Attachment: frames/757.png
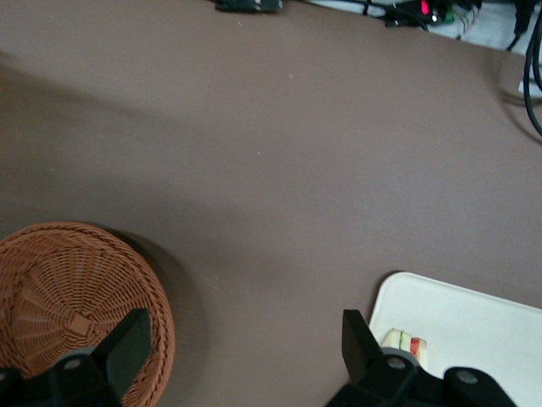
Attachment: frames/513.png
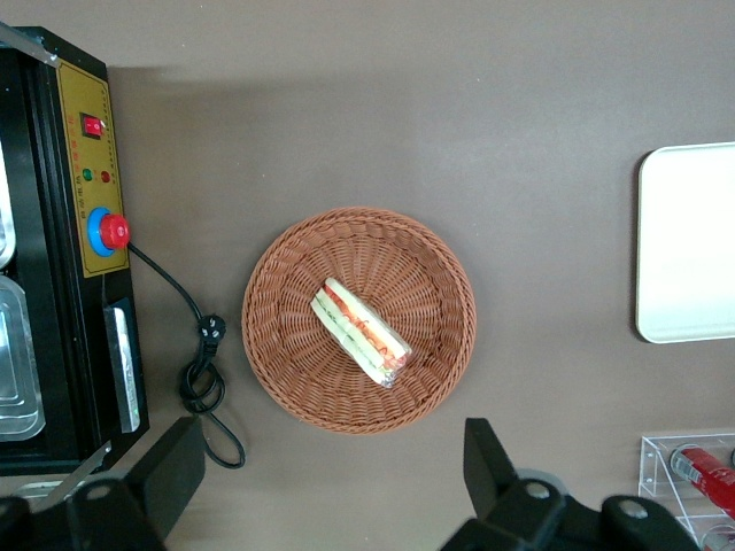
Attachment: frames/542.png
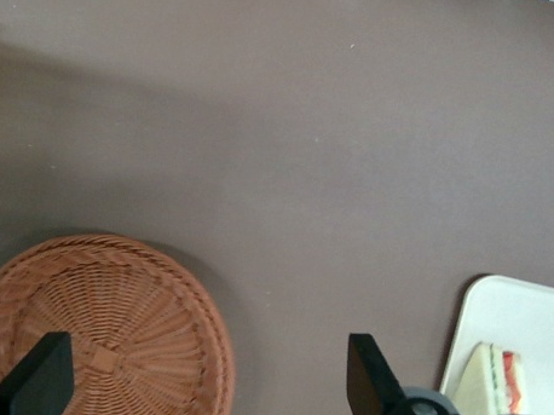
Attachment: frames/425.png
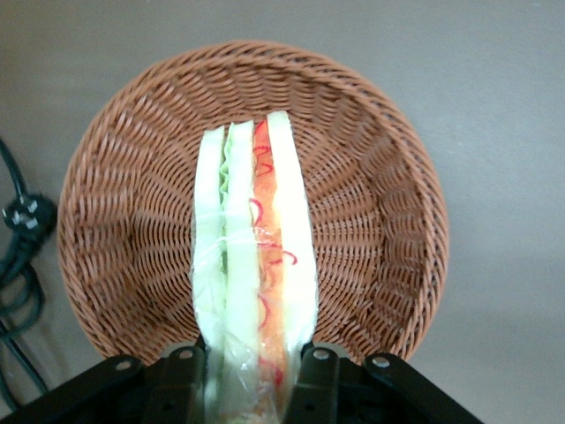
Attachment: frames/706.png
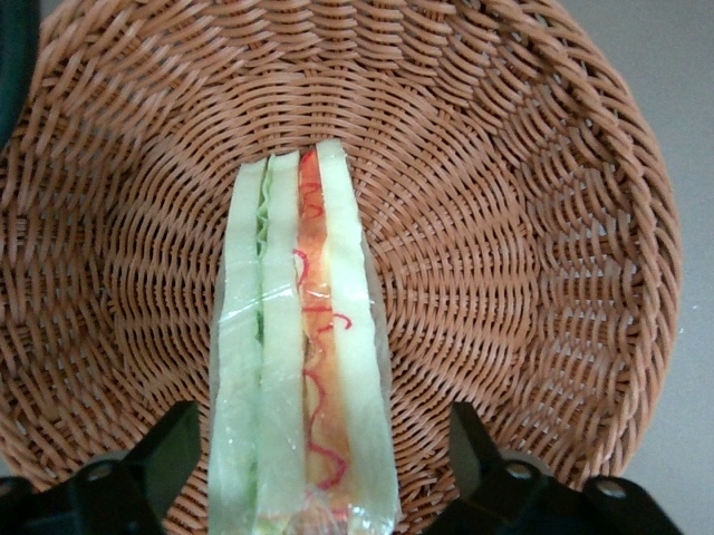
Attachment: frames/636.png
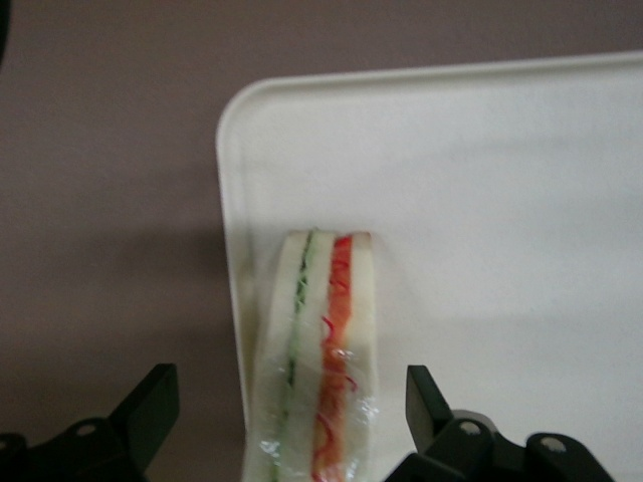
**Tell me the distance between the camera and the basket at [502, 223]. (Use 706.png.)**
About 20.7cm.

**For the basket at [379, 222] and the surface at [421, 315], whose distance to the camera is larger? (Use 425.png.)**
Looks like the basket at [379, 222].

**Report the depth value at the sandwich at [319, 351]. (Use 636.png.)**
I'd say 17.7cm.

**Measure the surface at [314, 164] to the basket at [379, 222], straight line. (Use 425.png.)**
Roughly 7.2cm in a straight line.

